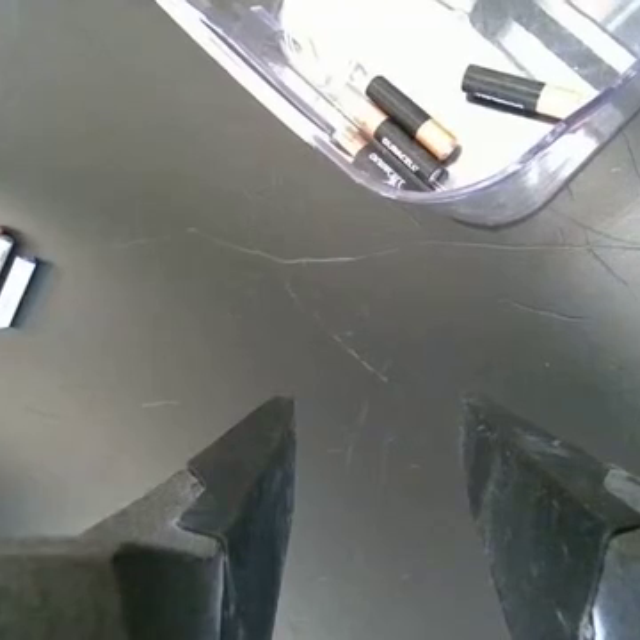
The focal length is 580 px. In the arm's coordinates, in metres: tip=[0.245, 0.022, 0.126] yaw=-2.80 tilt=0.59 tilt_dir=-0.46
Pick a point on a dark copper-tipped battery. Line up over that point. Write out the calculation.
Dark copper-tipped battery: at (390, 98)
Going straight down, the gripper lands at: (482, 385)
Error right in the picture ≈ -0.032 m
Error up in the picture ≈ 0.114 m
Picture right, in the arm's axes = (cos(yaw), sin(yaw)) = (cos(-2.80), sin(-2.80)) = (-0.942, -0.335)
Picture up, in the arm's axes = (-sin(yaw), cos(yaw)) = (0.335, -0.942)
Move = error right × picture right + error up × picture up = -0.032 × (-0.942, -0.335) + 0.114 × (0.335, -0.942) = (0.068, -0.097) m
New position = tip + move = (0.245, 0.022) + (0.068, -0.097) = (0.313, -0.075) m
Length of the move = √(0.068² + (-0.097)²) = 0.118 m
Lined up to begin with (within 0.02 m)? 0.118 ≥ 0.02, so no
